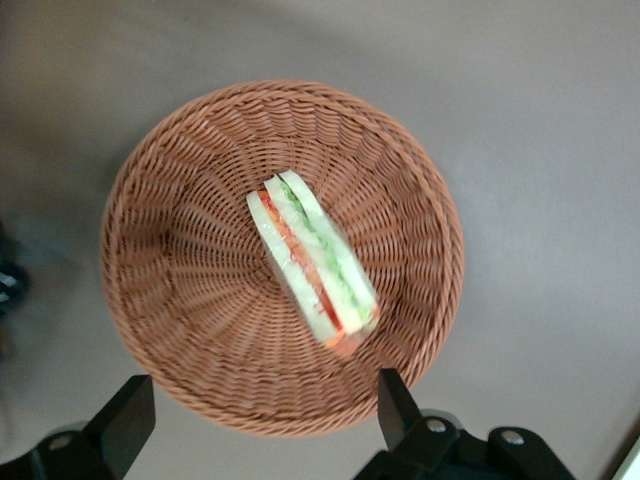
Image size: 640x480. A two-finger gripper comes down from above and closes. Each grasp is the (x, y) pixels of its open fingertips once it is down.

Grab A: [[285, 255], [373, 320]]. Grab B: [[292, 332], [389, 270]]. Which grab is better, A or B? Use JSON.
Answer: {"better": "B", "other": "slips"}

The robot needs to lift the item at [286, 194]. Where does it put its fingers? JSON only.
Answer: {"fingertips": [[291, 325], [369, 249]]}

